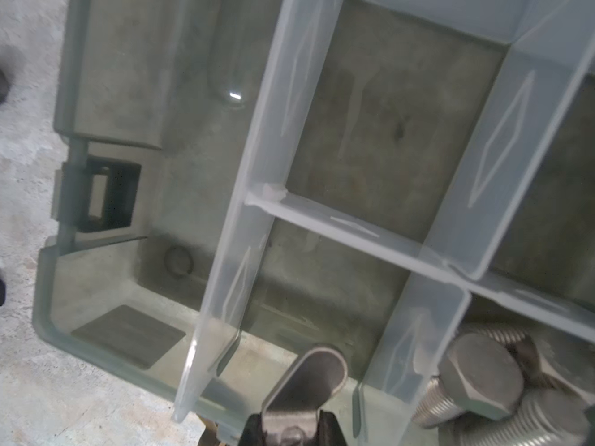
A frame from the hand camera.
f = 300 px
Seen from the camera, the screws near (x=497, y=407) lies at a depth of 8.9 cm.
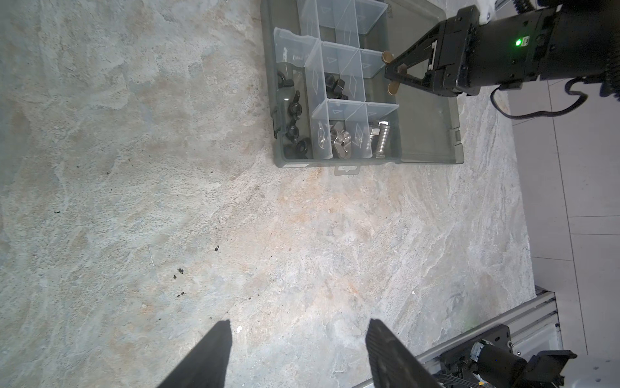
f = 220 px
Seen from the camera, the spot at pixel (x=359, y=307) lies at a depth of 35.0 cm.
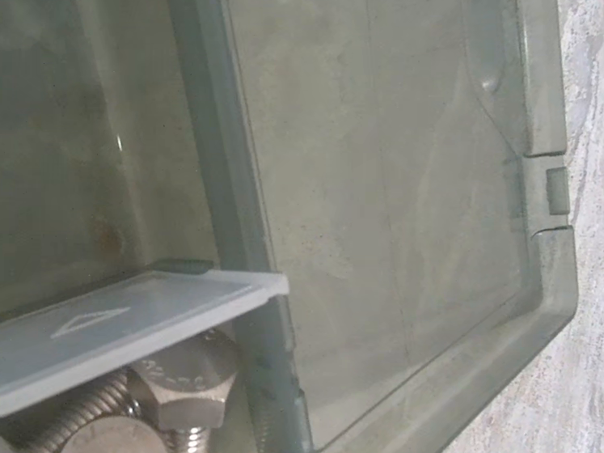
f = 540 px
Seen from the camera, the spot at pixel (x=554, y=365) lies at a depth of 30.6 cm.
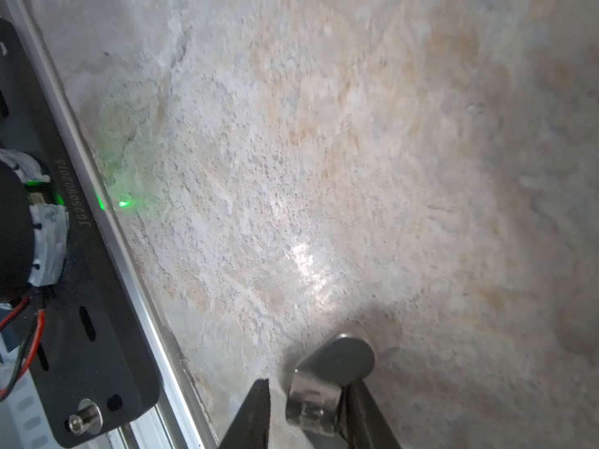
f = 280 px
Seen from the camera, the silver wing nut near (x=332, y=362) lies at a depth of 8.8 cm.
